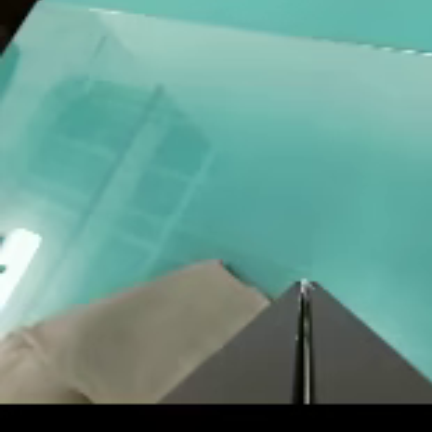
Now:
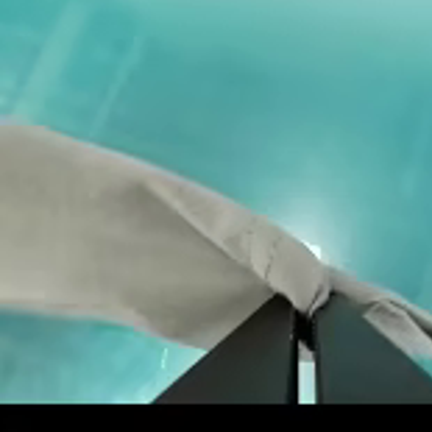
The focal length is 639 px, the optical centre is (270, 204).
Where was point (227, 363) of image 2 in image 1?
on the gripper
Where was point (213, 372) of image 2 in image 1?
on the gripper
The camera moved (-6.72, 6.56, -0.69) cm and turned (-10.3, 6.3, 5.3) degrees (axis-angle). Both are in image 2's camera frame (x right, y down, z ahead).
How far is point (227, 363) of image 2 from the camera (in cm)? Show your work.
In image 1: it moves with the camera, so can't triangulate
Estimated depth ≈ 11.8 cm
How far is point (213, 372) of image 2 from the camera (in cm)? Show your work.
In image 1: it moves with the camera, so can't triangulate
Estimated depth ≈ 11.5 cm
